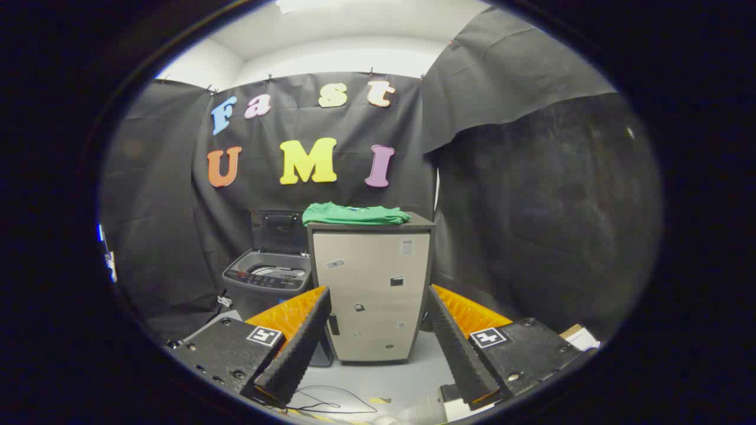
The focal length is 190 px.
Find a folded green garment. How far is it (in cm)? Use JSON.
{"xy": [354, 213], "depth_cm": 57.5}
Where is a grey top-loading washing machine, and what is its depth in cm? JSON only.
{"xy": [266, 277], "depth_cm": 58.5}
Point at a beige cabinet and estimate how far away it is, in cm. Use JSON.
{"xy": [371, 295], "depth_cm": 58.1}
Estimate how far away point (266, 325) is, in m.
0.071
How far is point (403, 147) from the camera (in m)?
1.131
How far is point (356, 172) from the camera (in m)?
1.103
